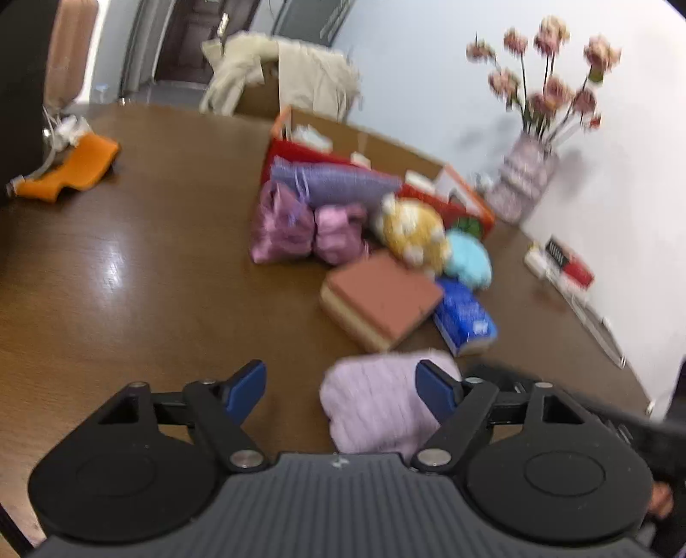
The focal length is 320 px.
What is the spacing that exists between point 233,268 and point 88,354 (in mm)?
139

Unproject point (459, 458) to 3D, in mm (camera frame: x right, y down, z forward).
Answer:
(25, 36, 57)

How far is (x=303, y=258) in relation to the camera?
300 mm

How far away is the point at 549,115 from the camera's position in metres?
0.544

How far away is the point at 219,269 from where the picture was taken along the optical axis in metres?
0.248

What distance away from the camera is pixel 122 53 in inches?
74.48

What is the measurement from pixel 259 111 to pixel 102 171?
878 millimetres

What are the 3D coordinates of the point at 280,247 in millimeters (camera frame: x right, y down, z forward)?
(-53, -33, 268)

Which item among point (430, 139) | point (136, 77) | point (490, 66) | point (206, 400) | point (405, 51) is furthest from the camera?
point (136, 77)

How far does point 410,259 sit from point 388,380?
0.139m

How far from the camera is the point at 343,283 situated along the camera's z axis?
0.243 metres

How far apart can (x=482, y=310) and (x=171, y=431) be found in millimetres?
291

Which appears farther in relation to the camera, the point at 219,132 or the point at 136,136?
the point at 219,132

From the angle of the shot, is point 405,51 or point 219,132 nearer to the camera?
point 219,132

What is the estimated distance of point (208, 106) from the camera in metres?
0.895

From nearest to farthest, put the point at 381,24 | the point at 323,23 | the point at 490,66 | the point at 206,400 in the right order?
the point at 206,400 → the point at 490,66 → the point at 381,24 → the point at 323,23

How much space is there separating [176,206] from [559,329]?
21.75 inches

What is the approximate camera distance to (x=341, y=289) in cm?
23.7

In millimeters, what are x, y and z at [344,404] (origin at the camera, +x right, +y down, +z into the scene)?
(1, 64, 166)

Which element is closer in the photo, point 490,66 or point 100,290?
point 100,290

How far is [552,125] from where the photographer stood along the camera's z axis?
25.11 inches

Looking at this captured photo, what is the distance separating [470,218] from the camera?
1.348 ft

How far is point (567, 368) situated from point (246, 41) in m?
1.238
